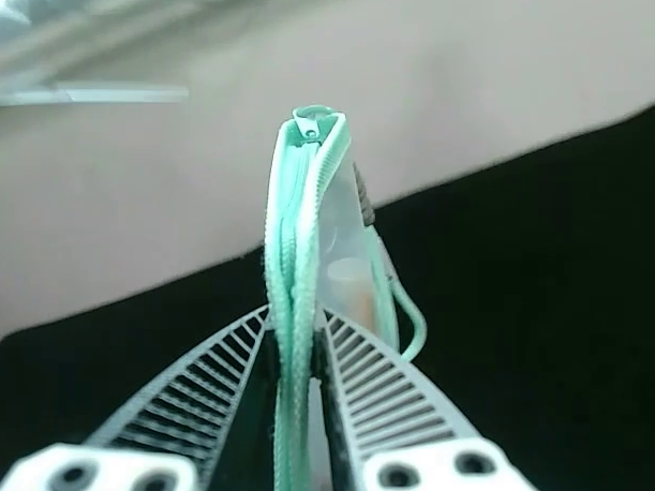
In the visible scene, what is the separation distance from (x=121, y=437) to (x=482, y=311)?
328 millimetres

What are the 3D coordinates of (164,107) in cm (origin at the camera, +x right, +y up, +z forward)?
(-14.8, 12.5, 44.0)

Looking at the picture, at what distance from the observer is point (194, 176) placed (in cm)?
48.9

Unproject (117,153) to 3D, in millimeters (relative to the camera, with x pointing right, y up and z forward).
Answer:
(-202, 88, 466)

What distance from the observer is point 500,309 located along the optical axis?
14.59 inches

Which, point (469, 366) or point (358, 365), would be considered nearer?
point (358, 365)

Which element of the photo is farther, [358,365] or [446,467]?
[358,365]

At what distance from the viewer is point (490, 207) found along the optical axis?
0.454 m

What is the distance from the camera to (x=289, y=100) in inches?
17.49

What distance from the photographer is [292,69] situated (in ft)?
1.395

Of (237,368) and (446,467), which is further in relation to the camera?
(237,368)

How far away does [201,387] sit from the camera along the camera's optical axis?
4.00 inches

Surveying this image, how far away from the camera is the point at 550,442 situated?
29.1cm

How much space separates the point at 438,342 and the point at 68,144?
0.379m

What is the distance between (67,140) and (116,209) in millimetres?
83

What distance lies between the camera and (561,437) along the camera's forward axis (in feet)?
0.956

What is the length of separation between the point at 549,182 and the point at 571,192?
2.3 cm

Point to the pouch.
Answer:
(299,233)
